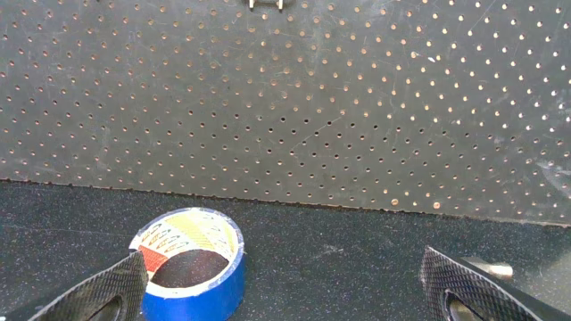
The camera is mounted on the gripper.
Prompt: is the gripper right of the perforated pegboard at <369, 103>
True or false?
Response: false

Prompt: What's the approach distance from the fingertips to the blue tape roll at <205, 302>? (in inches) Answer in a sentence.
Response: The approach depth from the fingertips to the blue tape roll at <205, 302> is about 2.4 in.

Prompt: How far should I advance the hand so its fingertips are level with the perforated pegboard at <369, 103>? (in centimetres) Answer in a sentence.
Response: Along the tool axis, the perforated pegboard at <369, 103> sits beyond the tool tip by 23.2 cm.

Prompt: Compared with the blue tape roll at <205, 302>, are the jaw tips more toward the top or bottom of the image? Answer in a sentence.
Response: The jaw tips are closer to the top edge than the blue tape roll at <205, 302>.

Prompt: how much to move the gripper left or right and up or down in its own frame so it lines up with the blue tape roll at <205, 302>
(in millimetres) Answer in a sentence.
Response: In gripper coordinates, pointing the fingers straight at the blue tape roll at <205, 302> calls for a shift of 57 mm to the left and 111 mm down.

